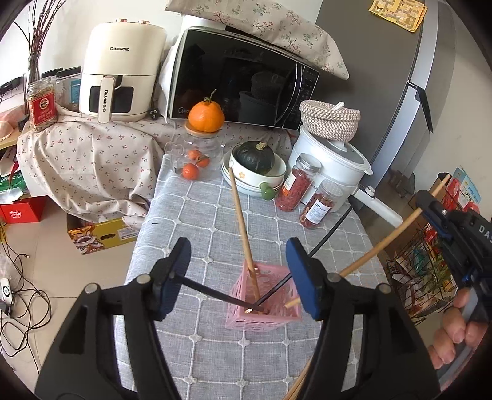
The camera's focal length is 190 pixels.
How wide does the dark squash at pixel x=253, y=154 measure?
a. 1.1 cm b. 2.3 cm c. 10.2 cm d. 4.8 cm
c.
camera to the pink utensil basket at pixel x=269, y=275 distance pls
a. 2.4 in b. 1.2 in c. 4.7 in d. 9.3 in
d.
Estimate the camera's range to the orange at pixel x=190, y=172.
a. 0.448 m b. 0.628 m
a.
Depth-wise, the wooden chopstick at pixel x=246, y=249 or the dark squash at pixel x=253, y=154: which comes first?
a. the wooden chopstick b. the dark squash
a.
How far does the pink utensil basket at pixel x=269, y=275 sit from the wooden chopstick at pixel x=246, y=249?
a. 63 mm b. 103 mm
a.
